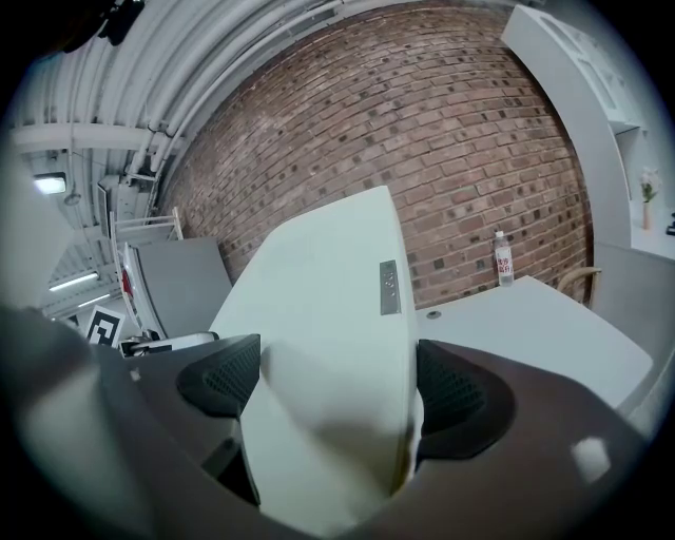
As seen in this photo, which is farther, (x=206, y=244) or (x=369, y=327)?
(x=206, y=244)

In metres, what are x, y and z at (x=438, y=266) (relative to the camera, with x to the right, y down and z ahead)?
(0.417, 0.008, 0.594)

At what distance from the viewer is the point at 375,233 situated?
114 mm

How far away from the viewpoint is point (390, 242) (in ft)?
0.347

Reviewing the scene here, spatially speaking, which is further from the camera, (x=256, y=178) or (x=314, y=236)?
(x=256, y=178)

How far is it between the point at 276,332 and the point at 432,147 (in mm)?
771

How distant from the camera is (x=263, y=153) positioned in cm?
73.2

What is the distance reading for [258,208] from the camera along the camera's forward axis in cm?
81.4

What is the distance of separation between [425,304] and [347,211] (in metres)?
0.667

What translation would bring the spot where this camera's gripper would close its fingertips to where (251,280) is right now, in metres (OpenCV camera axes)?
(-0.076, -0.038, 0.038)

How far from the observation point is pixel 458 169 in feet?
1.579

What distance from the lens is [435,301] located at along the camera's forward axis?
2.054ft

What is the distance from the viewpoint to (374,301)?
8.7cm

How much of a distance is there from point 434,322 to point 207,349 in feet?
2.171

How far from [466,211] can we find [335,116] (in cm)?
70.0

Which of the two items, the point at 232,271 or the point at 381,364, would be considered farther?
the point at 232,271

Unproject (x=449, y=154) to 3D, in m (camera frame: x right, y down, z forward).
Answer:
(0.445, -0.434, 0.477)

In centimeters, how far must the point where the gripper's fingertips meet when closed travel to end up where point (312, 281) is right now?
4.3

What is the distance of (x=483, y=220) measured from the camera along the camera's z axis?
492 millimetres

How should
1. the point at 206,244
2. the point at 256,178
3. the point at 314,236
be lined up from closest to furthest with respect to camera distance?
1. the point at 314,236
2. the point at 256,178
3. the point at 206,244

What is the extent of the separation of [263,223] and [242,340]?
0.876 metres

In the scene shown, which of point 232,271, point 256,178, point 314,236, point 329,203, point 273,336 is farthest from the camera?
point 232,271

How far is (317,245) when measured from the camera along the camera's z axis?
132mm

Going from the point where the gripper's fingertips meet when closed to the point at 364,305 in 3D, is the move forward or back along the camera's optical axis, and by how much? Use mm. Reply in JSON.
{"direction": "back", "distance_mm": 18}

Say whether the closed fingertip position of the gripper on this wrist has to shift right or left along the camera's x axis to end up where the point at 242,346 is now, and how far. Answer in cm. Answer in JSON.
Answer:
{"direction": "left", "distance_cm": 4.1}

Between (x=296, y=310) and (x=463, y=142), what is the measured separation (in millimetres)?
819

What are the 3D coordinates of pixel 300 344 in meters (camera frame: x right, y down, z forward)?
(-0.022, 0.048, 0.088)
